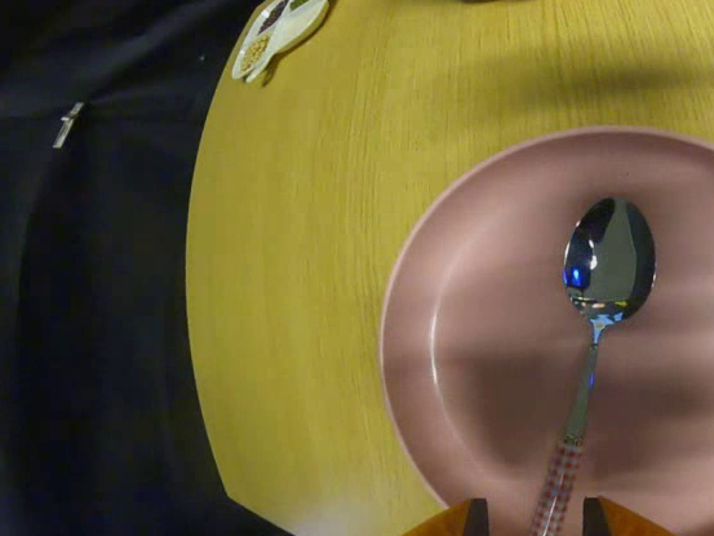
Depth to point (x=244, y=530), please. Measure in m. 0.799
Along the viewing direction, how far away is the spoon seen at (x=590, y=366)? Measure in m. 0.144
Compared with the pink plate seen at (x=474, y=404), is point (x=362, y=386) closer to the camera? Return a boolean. False
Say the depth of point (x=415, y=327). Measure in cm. 19.8
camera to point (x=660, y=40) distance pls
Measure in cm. 14.3
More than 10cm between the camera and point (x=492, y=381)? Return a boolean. True
